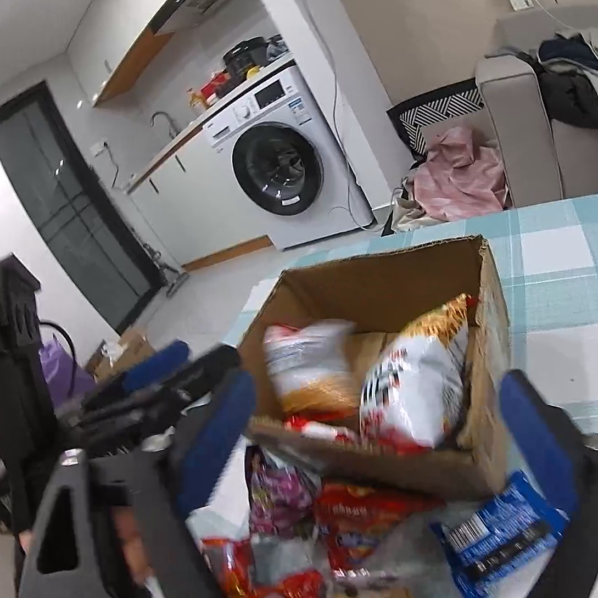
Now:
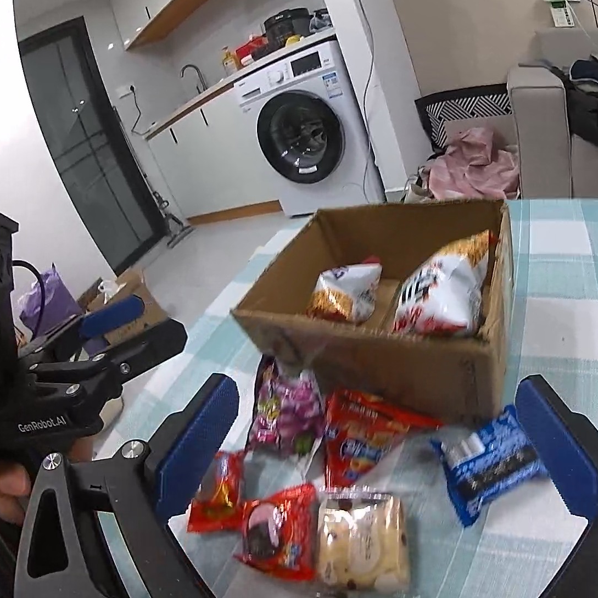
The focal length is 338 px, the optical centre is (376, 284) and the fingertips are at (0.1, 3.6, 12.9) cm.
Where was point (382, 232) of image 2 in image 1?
[353, 290]
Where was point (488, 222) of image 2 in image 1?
[469, 265]
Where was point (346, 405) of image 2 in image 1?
[331, 508]
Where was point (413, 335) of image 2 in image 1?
[382, 447]
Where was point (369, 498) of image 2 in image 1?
[375, 585]
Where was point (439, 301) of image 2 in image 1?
[402, 410]
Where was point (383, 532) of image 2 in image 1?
out of view
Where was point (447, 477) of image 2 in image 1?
[451, 563]
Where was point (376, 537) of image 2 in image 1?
out of view
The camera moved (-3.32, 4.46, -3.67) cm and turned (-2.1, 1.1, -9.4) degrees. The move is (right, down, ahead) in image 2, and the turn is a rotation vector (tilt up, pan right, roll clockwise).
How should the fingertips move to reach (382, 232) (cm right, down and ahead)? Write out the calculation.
Same point in image 1: (353, 290)
Lens distortion: small
With the camera's turn undone = (353, 290) rotated by (2.1, -1.1, 9.4) degrees = (347, 273)
Disparity in y = 273 - 232 = 41 px
Pixels from centre = 273 - 284 = -11 px
Depth = (focal length * move down - pixels from centre * move ahead) / disparity = (338 * 4.46 - (-11) * (-3.67)) / 41 = (1507.48 - 40.37) / 41 = 1467.11 / 41 = 35.8 cm
Right of the camera = (x - centre x) * depth / focal length = (382 - 376) * 35.8 / 338 = 0.6 cm
Down from the camera = (y - centre y) * depth / focal length = (232 - 284) * 35.8 / 338 = -5.5 cm
From the fingertips = (right, down, depth) - fingertips = (0.6, -5.5, 35.8) - (0.1, 3.6, 12.9) = (0.5, -9.1, 22.9) cm
Between the fingers? no
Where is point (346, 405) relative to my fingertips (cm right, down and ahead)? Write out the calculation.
Same point in image 1: (331, 508)
Lens distortion: too large to triangulate
Depth by eye ~ 21.5 cm
Right of the camera ~ -2.0 cm
Down from the camera ~ 8.1 cm
From the fingertips = (right, down, depth) - fingertips = (-2.0, 8.1, 21.5) - (0.1, 3.6, 12.9) = (-2.1, 4.5, 8.6) cm
Between the fingers? no
